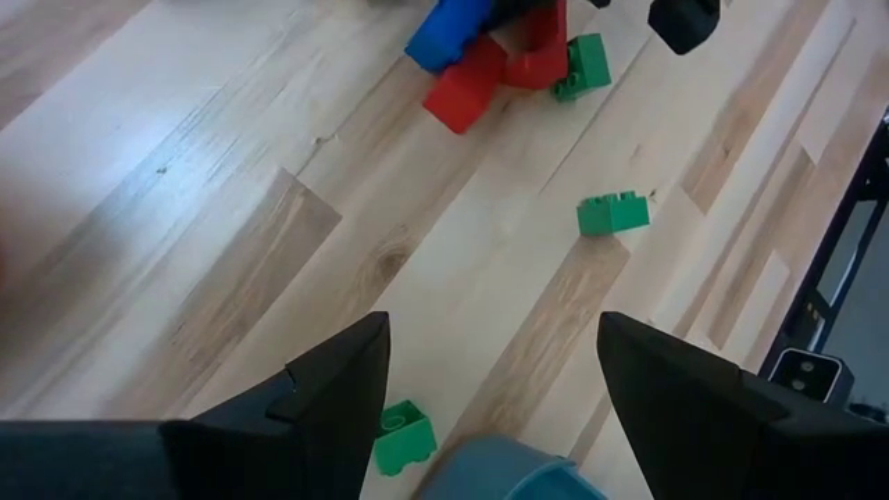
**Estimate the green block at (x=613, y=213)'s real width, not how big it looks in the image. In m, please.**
0.025 m.

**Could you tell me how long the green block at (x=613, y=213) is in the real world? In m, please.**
0.043 m.

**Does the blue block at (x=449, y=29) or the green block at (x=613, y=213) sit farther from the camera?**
The green block.

